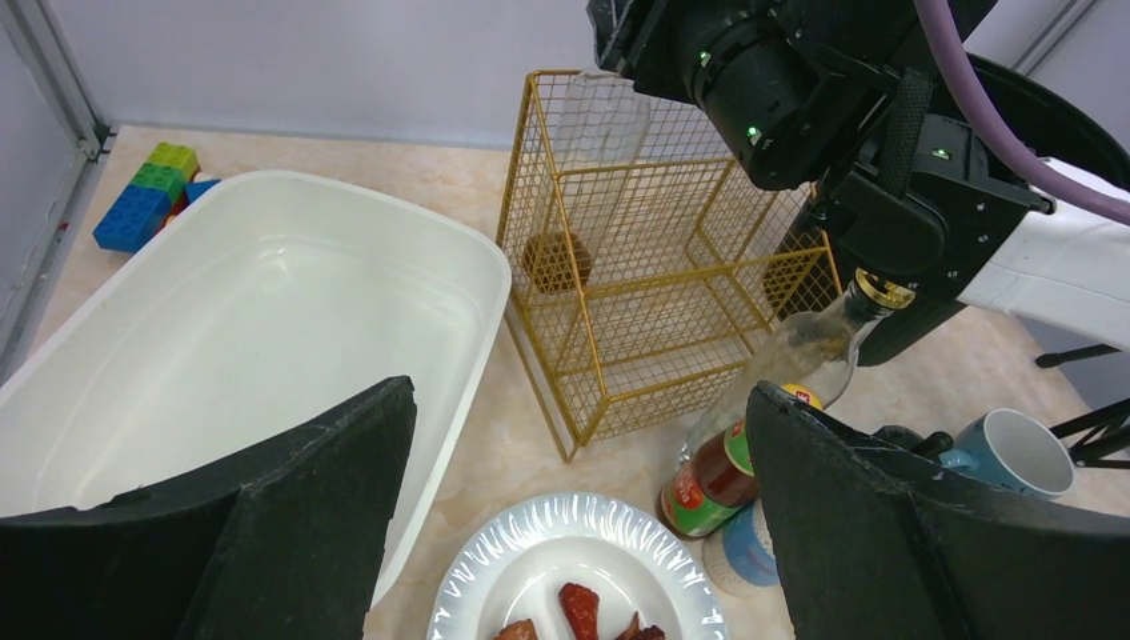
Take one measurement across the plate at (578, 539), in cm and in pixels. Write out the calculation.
Actual size ~ 18.2 cm
Edge pixels: (452, 566), (698, 566)
Size in the image = 698 - 452 = 246 px
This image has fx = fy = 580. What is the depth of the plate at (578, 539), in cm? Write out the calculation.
Depth = focal length * actual size / size in the image = 580 * 18.2 / 246 = 42.9 cm
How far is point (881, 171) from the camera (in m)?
0.239
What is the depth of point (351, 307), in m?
0.543
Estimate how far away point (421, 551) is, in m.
0.432
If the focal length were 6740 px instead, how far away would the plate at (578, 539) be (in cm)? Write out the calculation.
Depth = focal length * actual size / size in the image = 6740 * 18.2 / 246 = 498.7 cm
